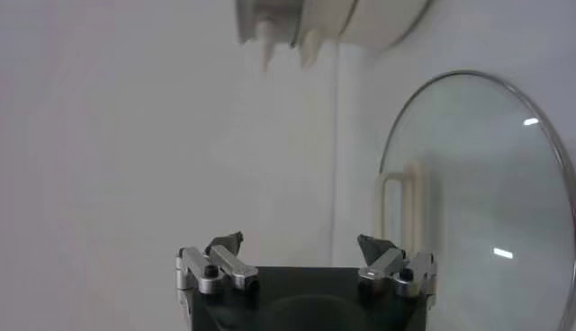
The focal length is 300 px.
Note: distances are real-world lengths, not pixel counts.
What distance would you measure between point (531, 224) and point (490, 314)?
0.301 feet

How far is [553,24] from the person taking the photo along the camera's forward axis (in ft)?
0.672

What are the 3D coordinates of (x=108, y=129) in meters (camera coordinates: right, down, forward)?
(-0.419, -0.087, 0.680)

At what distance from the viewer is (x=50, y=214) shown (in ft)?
2.214

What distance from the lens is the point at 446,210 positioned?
30.9 centimetres

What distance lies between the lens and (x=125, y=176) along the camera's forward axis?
684 mm

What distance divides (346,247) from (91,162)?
0.609 metres

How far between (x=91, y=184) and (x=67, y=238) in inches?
5.40

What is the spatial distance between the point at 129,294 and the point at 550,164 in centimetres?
80.0

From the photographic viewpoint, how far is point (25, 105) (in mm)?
664

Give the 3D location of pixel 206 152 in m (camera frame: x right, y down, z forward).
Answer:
(-0.195, -0.034, 0.695)

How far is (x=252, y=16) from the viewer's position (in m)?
0.330

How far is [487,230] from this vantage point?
0.257m

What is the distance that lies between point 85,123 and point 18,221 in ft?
0.889

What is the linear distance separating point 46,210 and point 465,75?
0.849 metres

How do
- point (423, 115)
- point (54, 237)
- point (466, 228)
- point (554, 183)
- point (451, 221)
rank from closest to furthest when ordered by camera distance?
1. point (554, 183)
2. point (466, 228)
3. point (451, 221)
4. point (423, 115)
5. point (54, 237)

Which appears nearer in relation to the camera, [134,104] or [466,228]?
[466,228]

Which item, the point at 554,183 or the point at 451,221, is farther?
the point at 451,221

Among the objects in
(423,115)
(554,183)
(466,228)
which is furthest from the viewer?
(423,115)

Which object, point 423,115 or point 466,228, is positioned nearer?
point 466,228

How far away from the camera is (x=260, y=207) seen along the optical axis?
27.80 inches

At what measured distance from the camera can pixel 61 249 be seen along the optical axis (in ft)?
2.226

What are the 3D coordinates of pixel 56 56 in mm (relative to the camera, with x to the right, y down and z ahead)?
(-530, -251, 665)
